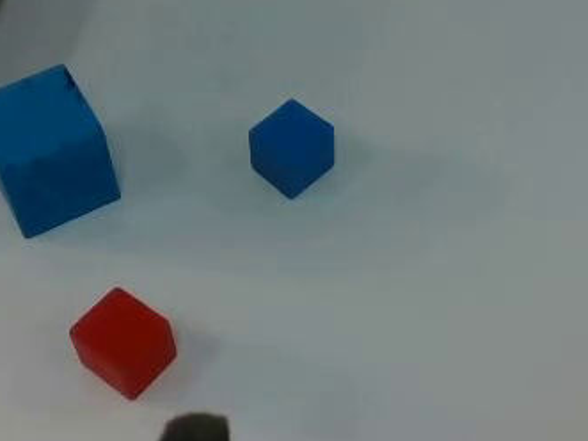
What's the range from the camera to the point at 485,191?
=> 505 mm.
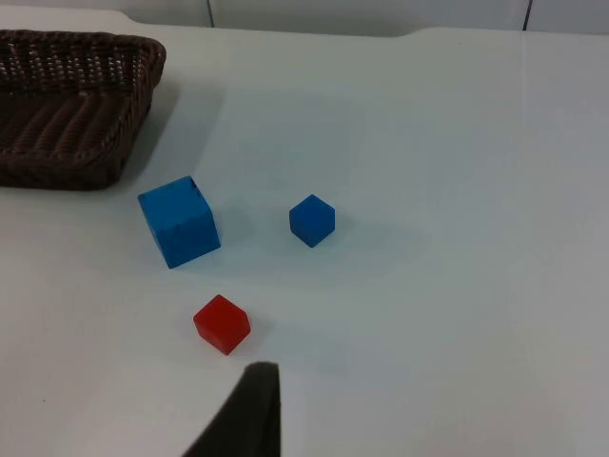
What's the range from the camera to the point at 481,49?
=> 692 mm.
